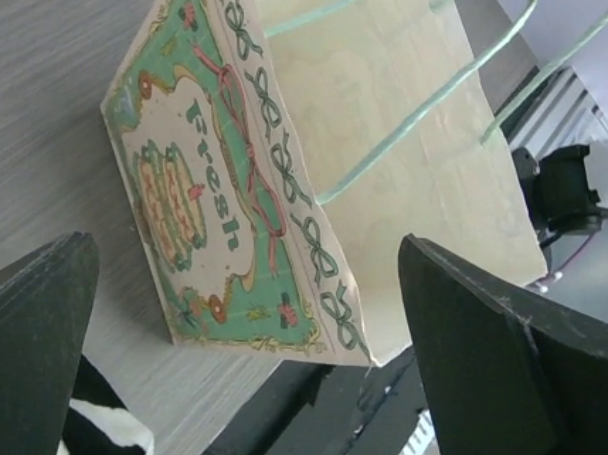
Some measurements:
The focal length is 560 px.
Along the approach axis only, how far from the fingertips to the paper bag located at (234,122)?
4.5 in
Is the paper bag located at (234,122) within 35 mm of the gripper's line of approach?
no
